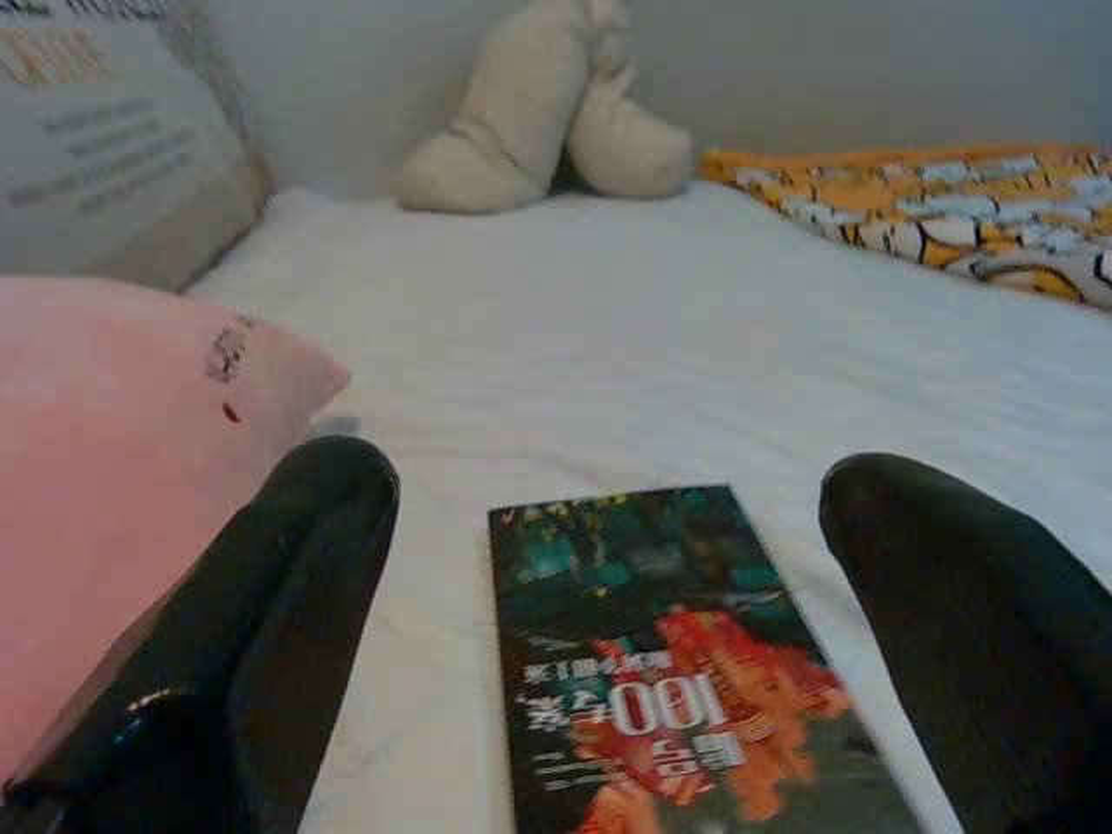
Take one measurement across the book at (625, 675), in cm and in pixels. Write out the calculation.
Real span ≈ 14.1 cm
Edge pixels: (502, 687), (826, 658)
Apparent span = √((826 - 502)² + (687 - 658)²) = 325 px
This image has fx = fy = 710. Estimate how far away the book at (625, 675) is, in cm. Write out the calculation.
Depth = focal length × real span / apparent span = 710 × 14.1 / 325 = 30.8 cm
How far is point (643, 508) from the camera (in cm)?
39.8
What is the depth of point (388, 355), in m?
0.61
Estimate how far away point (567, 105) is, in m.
1.06
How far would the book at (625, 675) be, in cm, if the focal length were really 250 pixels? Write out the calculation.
Depth = focal length × real span / apparent span = 250 × 14.1 / 325 = 10.8 cm
